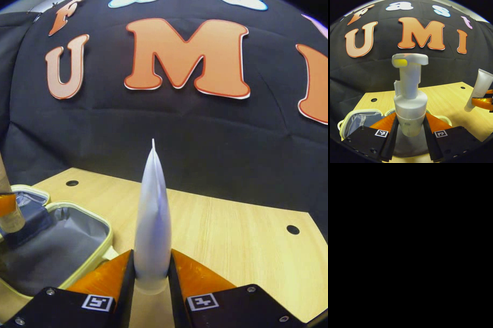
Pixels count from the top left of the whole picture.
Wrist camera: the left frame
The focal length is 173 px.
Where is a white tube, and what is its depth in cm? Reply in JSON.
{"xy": [151, 214], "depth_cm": 9.9}
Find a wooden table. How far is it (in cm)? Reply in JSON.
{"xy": [243, 247], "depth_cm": 36.8}
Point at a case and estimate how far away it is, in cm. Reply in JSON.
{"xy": [54, 244], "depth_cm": 34.9}
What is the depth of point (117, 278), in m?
0.10
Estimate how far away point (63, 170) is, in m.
0.77
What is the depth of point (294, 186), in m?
0.43
